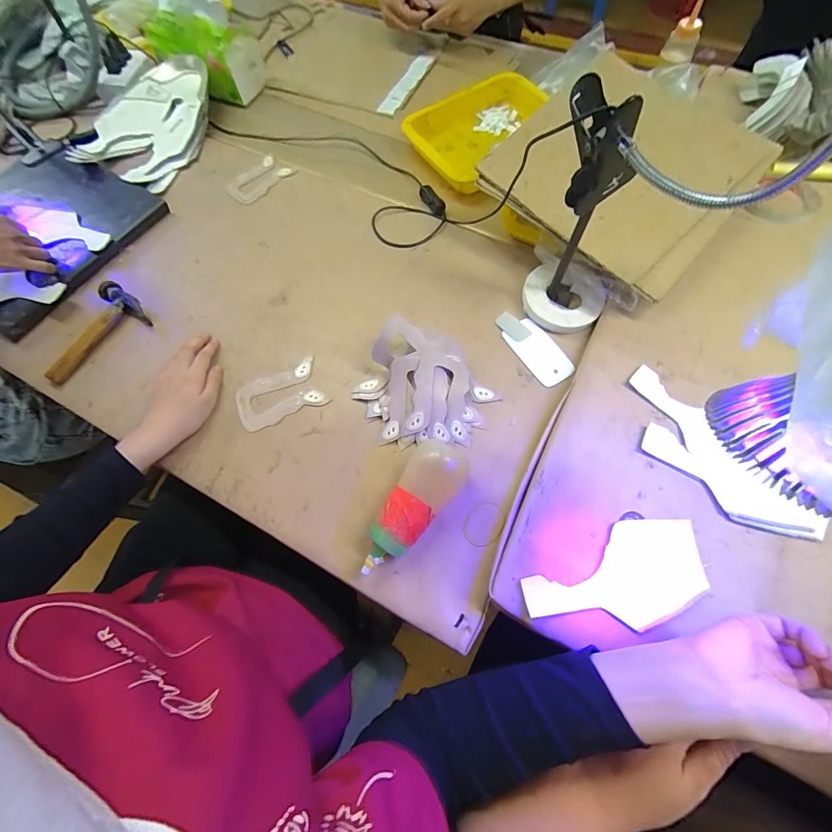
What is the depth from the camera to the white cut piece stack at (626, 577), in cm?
37.3
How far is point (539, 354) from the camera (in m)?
0.52
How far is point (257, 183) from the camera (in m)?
0.66
